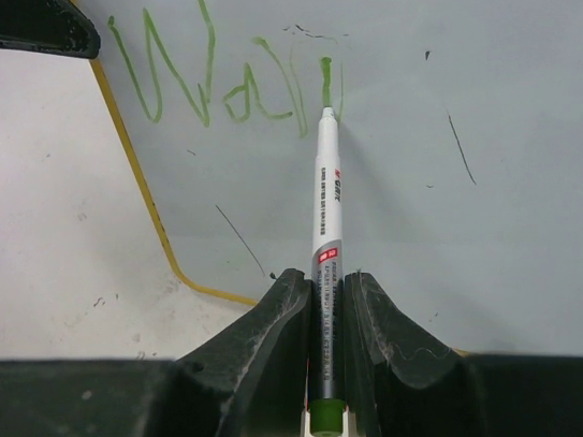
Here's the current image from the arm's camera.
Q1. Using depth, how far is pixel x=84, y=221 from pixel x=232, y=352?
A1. 37.5 centimeters

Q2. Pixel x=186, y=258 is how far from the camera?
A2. 31.8 centimeters

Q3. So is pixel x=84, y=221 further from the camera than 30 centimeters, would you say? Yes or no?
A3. yes

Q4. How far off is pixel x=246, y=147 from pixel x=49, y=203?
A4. 27.8 centimeters

